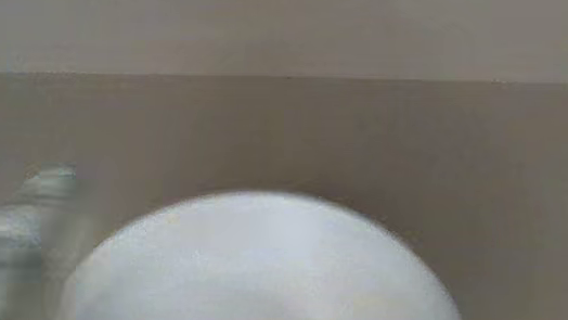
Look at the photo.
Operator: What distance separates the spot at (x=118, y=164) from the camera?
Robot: In this image, the depth of the spot at (x=118, y=164) is roughly 32.1 centimetres.
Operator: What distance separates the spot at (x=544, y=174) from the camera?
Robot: In this image, the depth of the spot at (x=544, y=174) is roughly 31.7 centimetres.
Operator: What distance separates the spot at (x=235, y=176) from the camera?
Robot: In this image, the depth of the spot at (x=235, y=176) is roughly 31.6 centimetres.
